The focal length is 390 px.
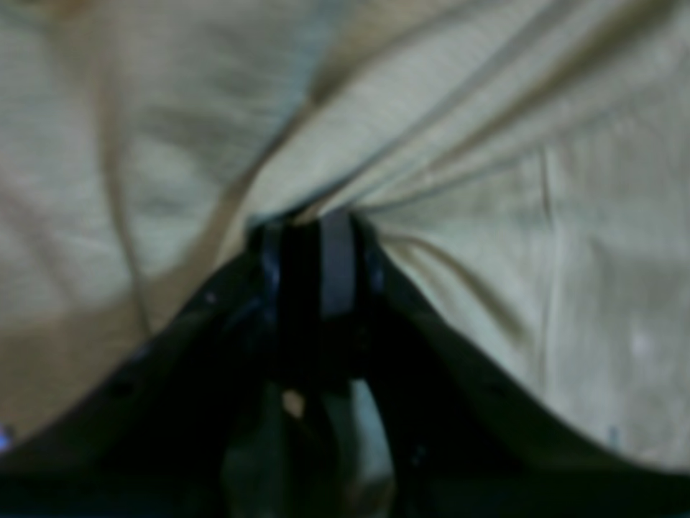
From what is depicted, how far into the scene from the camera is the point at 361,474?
0.113m

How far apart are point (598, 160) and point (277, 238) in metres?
0.088

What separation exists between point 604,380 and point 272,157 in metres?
0.117

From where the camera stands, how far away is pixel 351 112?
0.110 metres

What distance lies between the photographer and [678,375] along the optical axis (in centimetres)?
11.6

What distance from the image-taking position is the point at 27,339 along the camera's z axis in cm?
13.0

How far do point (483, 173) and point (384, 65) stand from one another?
0.041 metres

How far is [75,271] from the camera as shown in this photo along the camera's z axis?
0.124 m

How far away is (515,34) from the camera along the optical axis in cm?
10.4

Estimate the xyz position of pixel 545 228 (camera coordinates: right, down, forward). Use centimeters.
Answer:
(5.5, -0.8, 11.2)

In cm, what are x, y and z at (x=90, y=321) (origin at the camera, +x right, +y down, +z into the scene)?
(-8.7, 2.1, 12.6)

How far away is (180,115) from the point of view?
113mm

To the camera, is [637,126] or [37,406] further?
[37,406]

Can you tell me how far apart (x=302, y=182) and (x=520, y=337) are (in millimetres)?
78

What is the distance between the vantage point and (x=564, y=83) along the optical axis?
0.347 ft

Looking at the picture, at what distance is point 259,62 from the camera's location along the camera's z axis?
0.361ft

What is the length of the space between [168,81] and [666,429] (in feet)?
0.584

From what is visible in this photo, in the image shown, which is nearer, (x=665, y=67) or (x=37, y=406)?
(x=665, y=67)

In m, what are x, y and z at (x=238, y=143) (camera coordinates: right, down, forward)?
(-0.032, -0.034, 0.114)

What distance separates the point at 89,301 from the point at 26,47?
82mm
